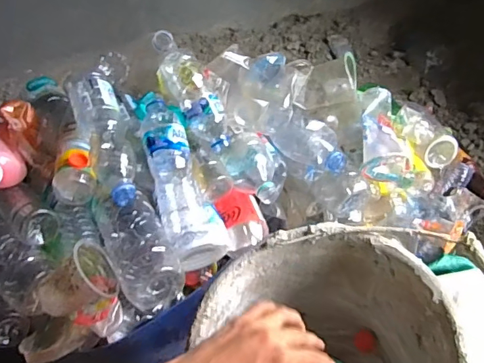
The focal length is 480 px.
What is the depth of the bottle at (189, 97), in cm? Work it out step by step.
Opposite edges: (153, 34), (231, 138)
Actual span ≈ 20.4 cm
Apparent span = √((231 - 153)² + (138 - 34)²) = 130 px
Depth = focal length · actual span / apparent span = 480 · 20.4 / 130 = 75.3 cm
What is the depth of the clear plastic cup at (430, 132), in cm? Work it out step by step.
Opposite edges: (402, 105), (451, 163)
Actual span ≈ 15.7 cm
Apparent span = √((451 - 402)² + (163 - 105)²) = 76 px
Depth = focal length · actual span / apparent span = 480 · 15.7 / 76 = 99.2 cm
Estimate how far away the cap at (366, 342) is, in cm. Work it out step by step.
Opposite edges: (365, 328), (365, 353)
Actual span ≈ 3.4 cm
Apparent span = 353 - 328 = 25 px
Depth = focal length · actual span / apparent span = 480 · 3.4 / 25 = 65.3 cm
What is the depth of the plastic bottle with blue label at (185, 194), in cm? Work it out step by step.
Opposite edges: (142, 98), (211, 264)
Actual span ≈ 26.6 cm
Apparent span = √((211 - 142)² + (264 - 98)²) = 180 px
Depth = focal length · actual span / apparent span = 480 · 26.6 / 180 = 70.9 cm
